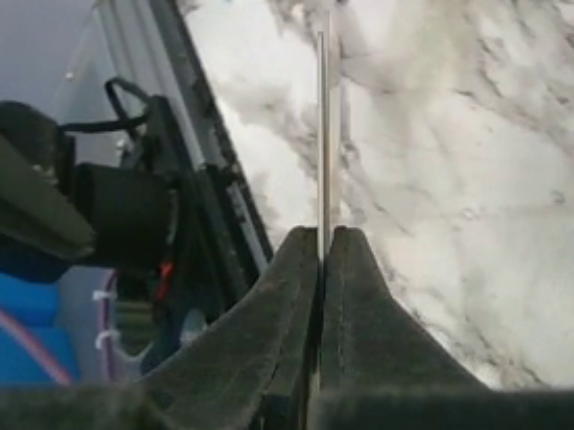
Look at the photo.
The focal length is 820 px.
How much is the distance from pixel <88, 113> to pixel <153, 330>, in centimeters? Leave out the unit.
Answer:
25.5
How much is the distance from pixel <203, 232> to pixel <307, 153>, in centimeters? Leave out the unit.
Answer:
9.9
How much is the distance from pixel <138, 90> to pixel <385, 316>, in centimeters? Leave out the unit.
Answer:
52.9
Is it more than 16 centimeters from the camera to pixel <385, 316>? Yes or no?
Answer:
No
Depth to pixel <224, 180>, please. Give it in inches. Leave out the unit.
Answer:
19.5
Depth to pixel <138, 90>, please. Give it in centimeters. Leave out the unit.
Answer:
60.4
